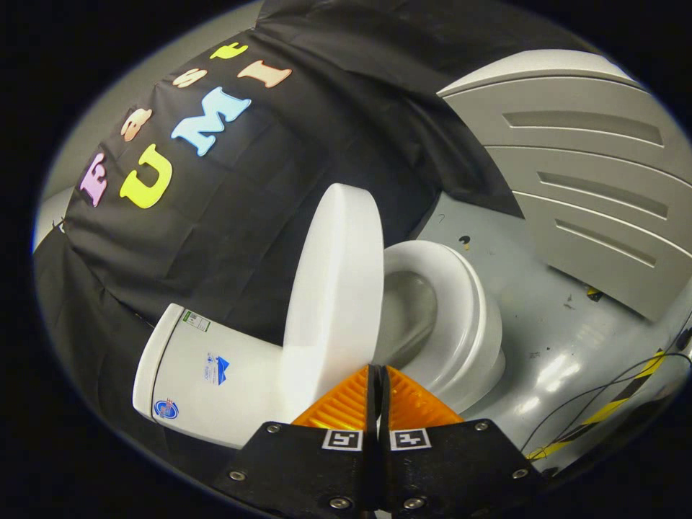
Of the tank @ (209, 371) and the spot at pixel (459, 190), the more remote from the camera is the spot at pixel (459, 190).
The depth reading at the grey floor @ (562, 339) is 37.7 cm.
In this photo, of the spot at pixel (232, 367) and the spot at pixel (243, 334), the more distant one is the spot at pixel (243, 334).
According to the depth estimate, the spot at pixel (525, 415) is 32.3 cm from the camera.
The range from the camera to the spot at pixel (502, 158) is 28.9 cm.
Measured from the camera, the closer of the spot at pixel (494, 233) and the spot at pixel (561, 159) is the spot at pixel (561, 159).
